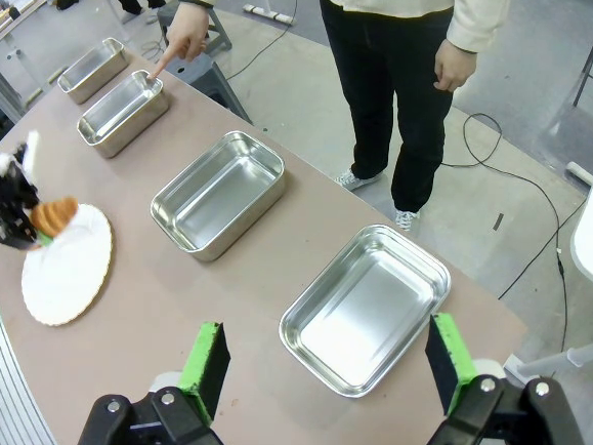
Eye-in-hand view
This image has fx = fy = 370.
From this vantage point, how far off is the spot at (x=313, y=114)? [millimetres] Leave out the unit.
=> 1853
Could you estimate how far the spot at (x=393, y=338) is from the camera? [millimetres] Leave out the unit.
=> 419
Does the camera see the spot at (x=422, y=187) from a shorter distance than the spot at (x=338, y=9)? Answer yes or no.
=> No.
